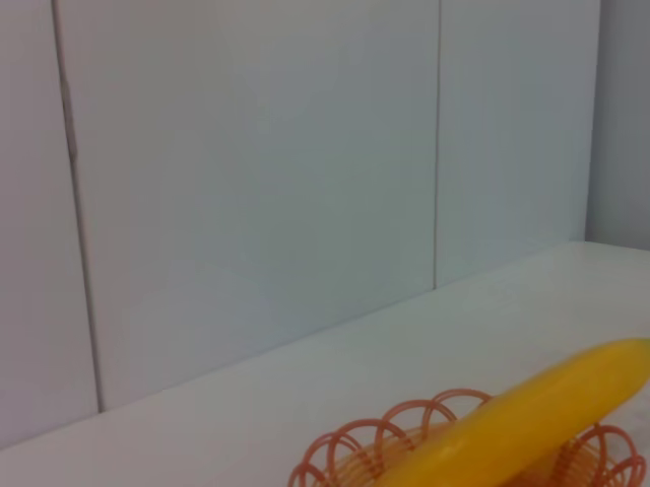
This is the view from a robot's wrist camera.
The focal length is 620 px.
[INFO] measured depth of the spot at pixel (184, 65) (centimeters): 43.5
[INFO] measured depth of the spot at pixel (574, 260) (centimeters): 83.7
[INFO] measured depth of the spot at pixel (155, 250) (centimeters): 44.5
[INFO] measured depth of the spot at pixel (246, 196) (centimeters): 49.2
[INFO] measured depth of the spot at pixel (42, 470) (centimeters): 37.3
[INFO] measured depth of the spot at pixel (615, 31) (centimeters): 87.3
